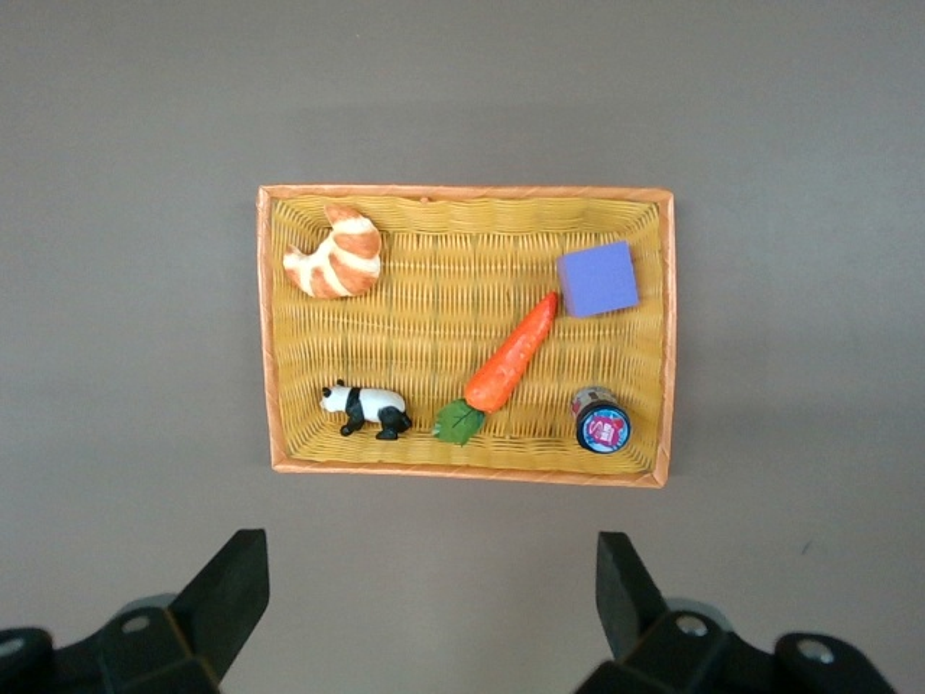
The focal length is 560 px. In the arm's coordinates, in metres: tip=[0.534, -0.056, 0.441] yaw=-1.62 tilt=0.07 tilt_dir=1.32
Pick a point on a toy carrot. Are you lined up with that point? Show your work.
Toy carrot: pixel (489, 389)
Spot straight below the gripper: (484, 384)
Offset right in the image: about 0.004 m
Offset up in the image: about -0.005 m
Image right, in the arm's axes = (cos(yaw), sin(yaw)) = (cos(-1.62), sin(-1.62)) = (-0.049, -0.999)
Image up, in the arm's axes = (-sin(yaw), cos(yaw)) = (0.999, -0.049)
Move = offset right * image right + offset up * image up = 0.004 * (-0.049, -0.999) + (-0.005) * (0.999, -0.049) = (-0.005, -0.004) m
New position = tip + move = (0.534, -0.056) + (-0.005, -0.004) = (0.529, -0.060) m
Length of the move = sqrt((-0.005)^2 + (-0.004)^2) = 0.006 m
Lined up (within 0.02 m)? 0.006 < 0.02, so yes
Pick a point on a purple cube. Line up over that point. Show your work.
Purple cube: pixel (596, 275)
Spot straight below the gripper: (484, 384)
Offset right in the image: about 0.107 m
Offset up in the image: about 0.105 m
Image right, in the arm's axes = (cos(yaw), sin(yaw)) = (cos(-1.62), sin(-1.62)) = (-0.049, -0.999)
Image up, in the arm's axes = (-sin(yaw), cos(yaw)) = (0.999, -0.049)
Move = offset right * image right + offset up * image up = 0.107 * (-0.049, -0.999) + 0.105 * (0.999, -0.049) = (0.100, -0.112) m
New position = tip + move = (0.534, -0.056) + (0.100, -0.112) = (0.634, -0.168) m
Length of the move = sqrt(0.100^2 + (-0.112)^2) = 0.150 m
Lined up to begin with (within 0.02 m)? 0.150 >= 0.02, so no
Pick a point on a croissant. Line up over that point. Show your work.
Croissant: pixel (344, 266)
Spot straight below the gripper: (484, 384)
Offset right in the image: about -0.135 m
Offset up in the image: about 0.121 m
Image right, in the arm's axes = (cos(yaw), sin(yaw)) = (cos(-1.62), sin(-1.62)) = (-0.049, -0.999)
Image up, in the arm's axes = (-sin(yaw), cos(yaw)) = (0.999, -0.049)
Move = offset right * image right + offset up * image up = -0.135 * (-0.049, -0.999) + 0.121 * (0.999, -0.049) = (0.127, 0.129) m
New position = tip + move = (0.534, -0.056) + (0.127, 0.129) = (0.661, 0.073) m
Length of the move = sqrt(0.127^2 + 0.129^2) = 0.181 m
Lined up to begin with (within 0.02 m)? 0.181 >= 0.02, so no
